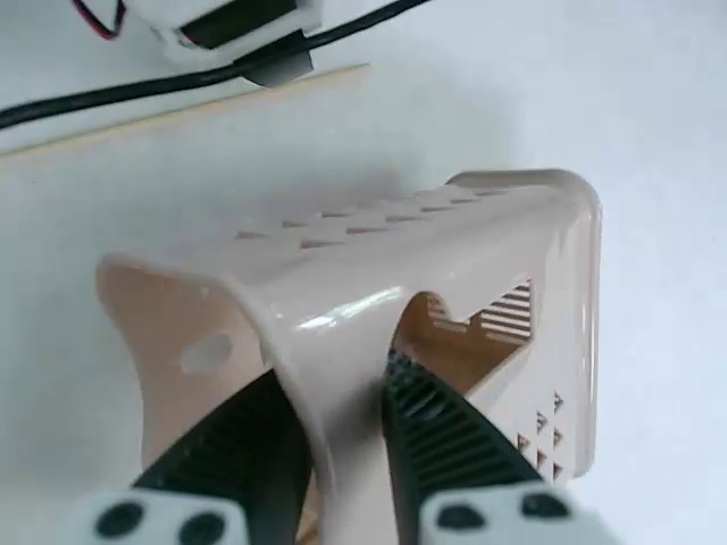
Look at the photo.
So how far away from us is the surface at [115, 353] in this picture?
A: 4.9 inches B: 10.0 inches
B
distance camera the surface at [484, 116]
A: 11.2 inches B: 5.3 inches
A
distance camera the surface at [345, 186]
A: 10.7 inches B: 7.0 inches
A
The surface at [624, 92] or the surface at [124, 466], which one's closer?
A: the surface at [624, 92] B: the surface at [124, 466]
B
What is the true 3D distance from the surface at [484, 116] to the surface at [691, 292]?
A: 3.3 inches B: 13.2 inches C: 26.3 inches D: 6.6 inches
D
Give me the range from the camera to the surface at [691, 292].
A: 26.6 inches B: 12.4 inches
B
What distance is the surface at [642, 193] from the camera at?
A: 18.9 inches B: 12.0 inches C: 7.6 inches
B
